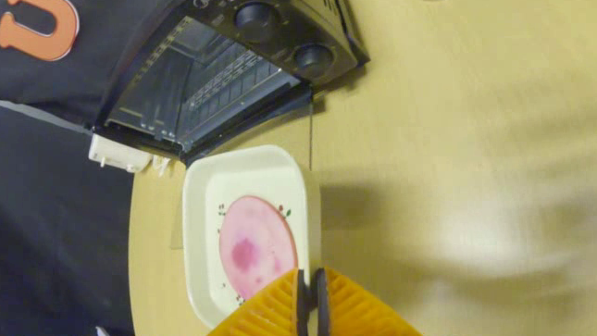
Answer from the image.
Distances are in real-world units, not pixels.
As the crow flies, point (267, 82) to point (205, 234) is 22 cm.
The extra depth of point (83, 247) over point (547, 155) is 76 cm.
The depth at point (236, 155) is 19 cm.
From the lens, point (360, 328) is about 9 cm away.
